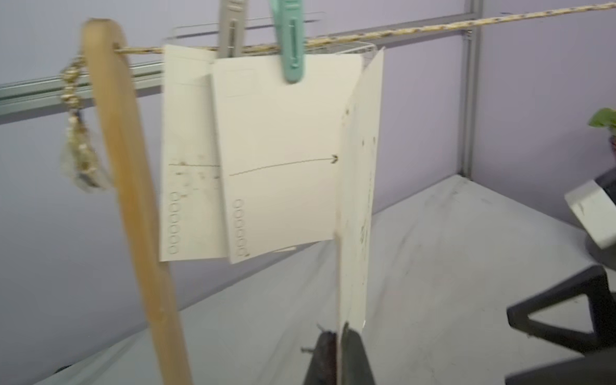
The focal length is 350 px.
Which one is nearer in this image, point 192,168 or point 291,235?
point 192,168

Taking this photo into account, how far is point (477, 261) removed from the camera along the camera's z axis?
0.655m

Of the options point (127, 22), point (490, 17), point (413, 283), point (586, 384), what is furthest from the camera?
point (490, 17)

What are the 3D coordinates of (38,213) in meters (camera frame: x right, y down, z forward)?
(-0.370, 0.024, 0.535)

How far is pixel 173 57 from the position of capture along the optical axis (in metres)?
0.205

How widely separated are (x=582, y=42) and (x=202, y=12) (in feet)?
2.362

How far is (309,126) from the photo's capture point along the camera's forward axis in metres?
0.237

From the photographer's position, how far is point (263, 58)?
20.8cm

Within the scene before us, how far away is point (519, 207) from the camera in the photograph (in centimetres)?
77.3

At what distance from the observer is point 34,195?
20.58 inches

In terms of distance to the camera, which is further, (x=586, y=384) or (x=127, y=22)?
(x=127, y=22)

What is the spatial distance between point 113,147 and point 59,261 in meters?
0.448

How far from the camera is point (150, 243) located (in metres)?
0.253

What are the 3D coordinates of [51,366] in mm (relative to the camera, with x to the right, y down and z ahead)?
(-397, 251, 628)

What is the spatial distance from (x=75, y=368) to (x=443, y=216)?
27.90 inches

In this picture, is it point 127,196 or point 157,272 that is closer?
point 127,196

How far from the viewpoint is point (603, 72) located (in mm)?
615

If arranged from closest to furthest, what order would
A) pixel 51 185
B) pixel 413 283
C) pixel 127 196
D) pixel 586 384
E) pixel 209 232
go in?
pixel 586 384, pixel 127 196, pixel 209 232, pixel 51 185, pixel 413 283

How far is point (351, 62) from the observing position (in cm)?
22.0

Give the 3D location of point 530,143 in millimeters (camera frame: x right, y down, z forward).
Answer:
(546, -113, 799)

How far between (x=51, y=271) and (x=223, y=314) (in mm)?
258

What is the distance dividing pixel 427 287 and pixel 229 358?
340 mm

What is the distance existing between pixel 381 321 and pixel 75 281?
47.9 centimetres
